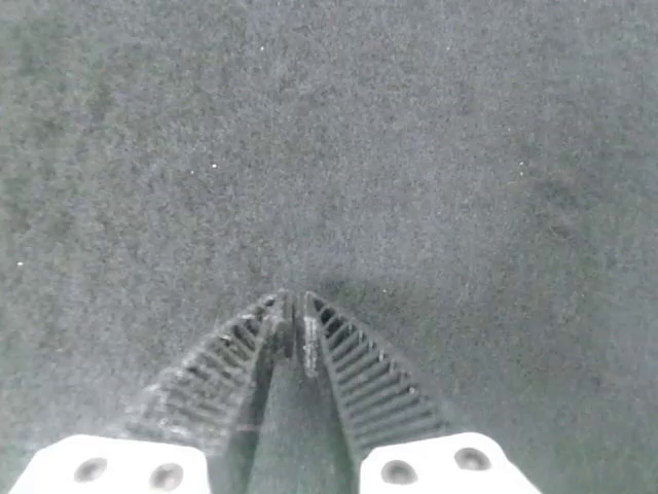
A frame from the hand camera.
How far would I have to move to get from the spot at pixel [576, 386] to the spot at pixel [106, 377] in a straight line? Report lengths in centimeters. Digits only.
13.8
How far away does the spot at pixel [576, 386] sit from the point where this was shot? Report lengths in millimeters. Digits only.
142
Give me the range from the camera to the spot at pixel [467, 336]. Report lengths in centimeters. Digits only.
14.1
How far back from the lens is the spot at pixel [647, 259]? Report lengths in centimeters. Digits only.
14.8
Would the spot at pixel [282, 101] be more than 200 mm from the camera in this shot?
No.
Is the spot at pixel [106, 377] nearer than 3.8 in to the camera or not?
No.
